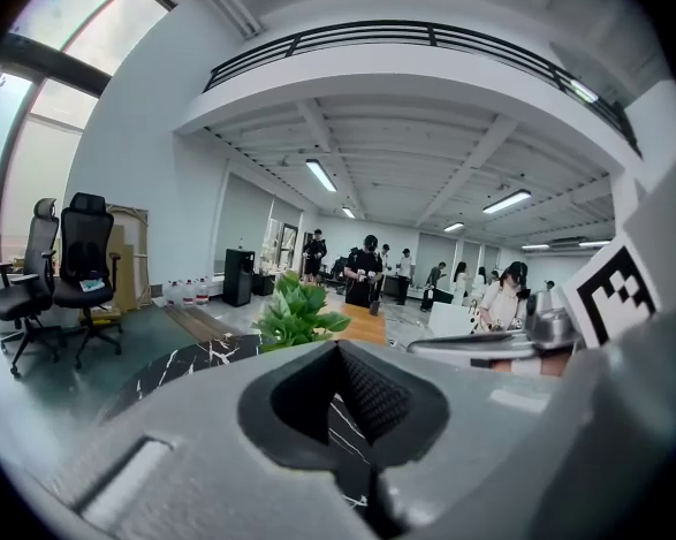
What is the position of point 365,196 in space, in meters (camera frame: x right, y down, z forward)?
(0.717, -1.904, 4.224)

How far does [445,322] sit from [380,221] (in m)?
3.059

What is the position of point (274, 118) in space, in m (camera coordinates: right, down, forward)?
(-0.795, -1.885, 1.645)

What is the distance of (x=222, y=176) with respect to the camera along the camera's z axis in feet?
8.138

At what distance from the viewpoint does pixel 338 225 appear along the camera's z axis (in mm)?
4822

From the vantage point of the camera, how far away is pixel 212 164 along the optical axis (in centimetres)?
219.8

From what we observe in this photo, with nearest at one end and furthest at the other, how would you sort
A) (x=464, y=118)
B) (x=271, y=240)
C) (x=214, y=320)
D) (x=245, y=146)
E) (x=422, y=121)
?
(x=464, y=118) < (x=422, y=121) < (x=214, y=320) < (x=245, y=146) < (x=271, y=240)

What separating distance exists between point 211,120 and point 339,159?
1.862 meters

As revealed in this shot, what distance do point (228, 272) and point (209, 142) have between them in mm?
2263

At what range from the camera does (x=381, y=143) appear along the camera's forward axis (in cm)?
194.2

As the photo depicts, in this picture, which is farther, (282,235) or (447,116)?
(282,235)

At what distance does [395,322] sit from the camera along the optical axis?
369.5cm

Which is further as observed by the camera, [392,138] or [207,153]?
[207,153]

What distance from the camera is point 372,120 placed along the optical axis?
4.973 ft

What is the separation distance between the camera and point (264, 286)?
387.4cm

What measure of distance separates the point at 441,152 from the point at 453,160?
25.4cm

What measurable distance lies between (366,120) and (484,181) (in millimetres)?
2145

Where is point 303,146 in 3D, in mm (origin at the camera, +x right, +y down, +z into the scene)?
(-542, -1918, 2314)

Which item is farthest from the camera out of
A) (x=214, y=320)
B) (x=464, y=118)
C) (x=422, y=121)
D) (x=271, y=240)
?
(x=271, y=240)

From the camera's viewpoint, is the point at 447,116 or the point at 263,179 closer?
the point at 447,116

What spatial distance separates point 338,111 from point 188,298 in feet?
10.897

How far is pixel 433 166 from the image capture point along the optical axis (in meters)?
2.181

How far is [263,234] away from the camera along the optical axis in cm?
409.4
